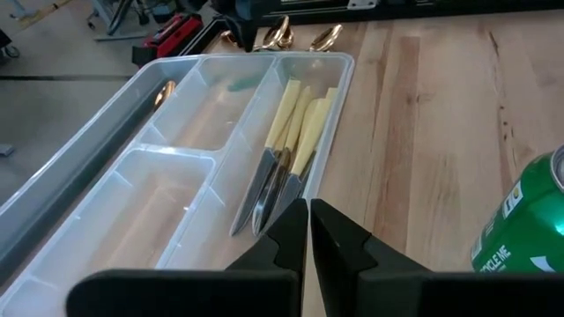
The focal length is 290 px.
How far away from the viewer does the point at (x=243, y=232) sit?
approximately 29.0 cm

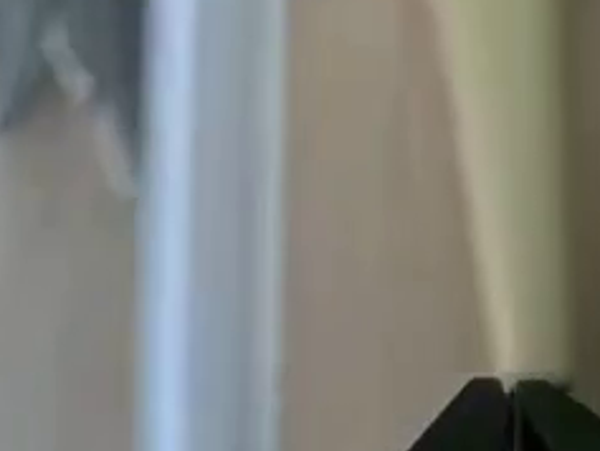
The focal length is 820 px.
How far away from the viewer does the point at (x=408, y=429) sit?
approximately 11.8 cm

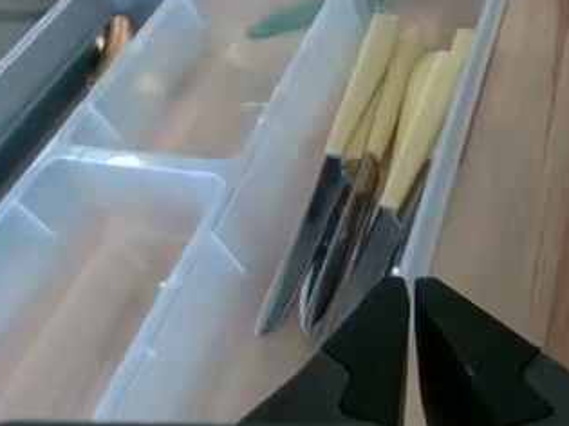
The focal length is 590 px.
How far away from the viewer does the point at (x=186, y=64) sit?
approximately 43.6 cm

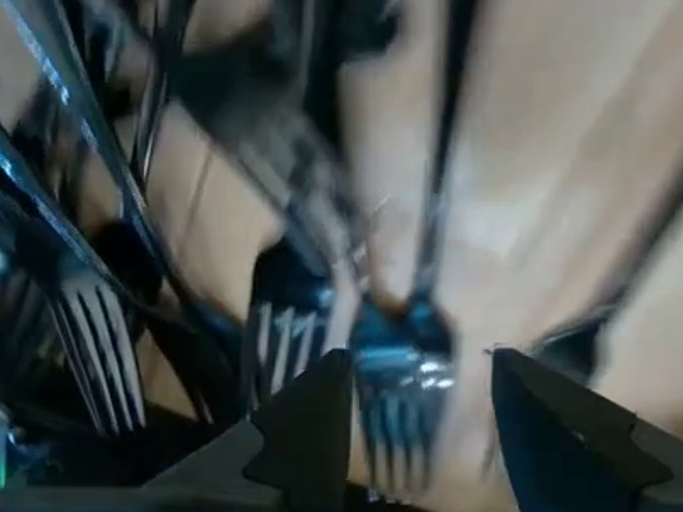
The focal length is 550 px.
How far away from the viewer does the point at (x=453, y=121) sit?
approximately 13.4 cm

